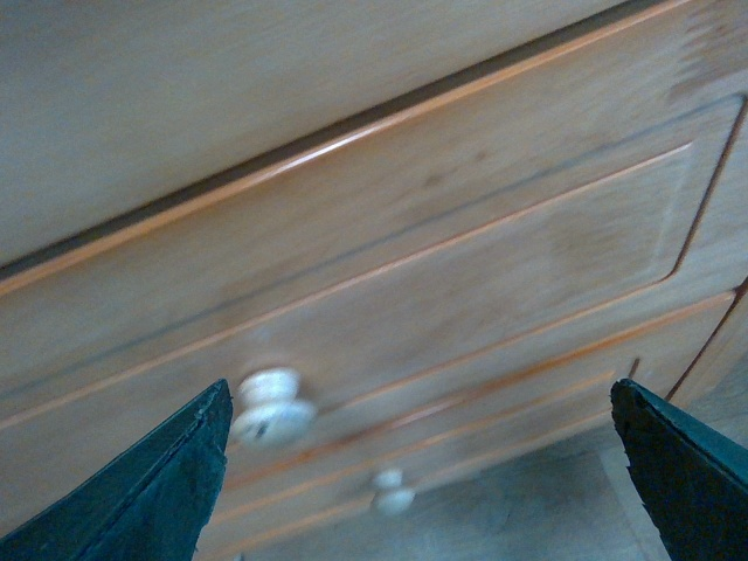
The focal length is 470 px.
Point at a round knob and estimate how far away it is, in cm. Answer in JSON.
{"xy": [276, 417], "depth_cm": 13.7}
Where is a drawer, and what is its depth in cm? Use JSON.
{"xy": [526, 409], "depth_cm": 24.2}
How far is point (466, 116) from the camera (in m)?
0.088
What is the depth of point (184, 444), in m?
0.080
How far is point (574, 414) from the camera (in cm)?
27.6
